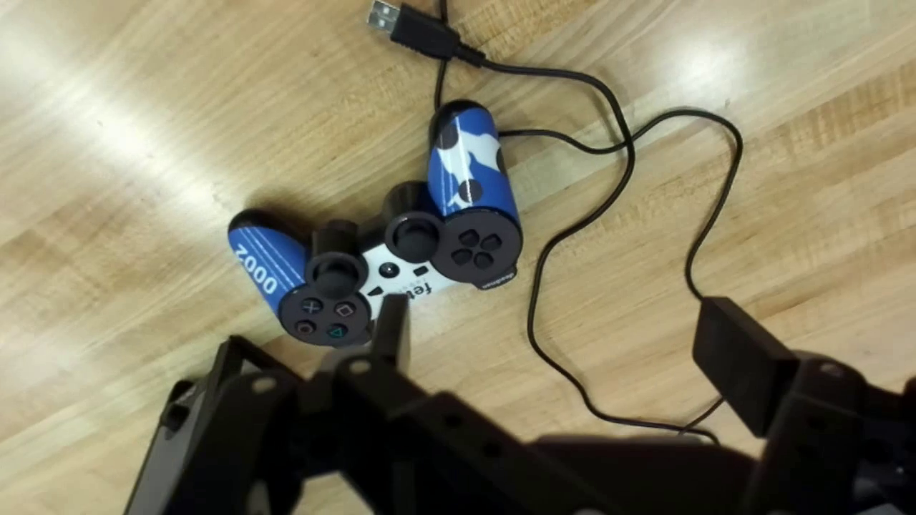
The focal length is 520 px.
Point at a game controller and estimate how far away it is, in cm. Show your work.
Pixel: (440, 240)
Edges: (267, 303), (507, 177)
Span in the image = √((507 − 267)² + (303 − 177)²) = 271 px
Physical span ≈ 13.3 cm
Depth = focal length × physical span ÷ span in the image = 520 × 13.3 ÷ 271 = 25.5 cm
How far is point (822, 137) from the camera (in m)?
0.286
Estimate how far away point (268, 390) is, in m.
0.103
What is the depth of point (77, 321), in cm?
32.1
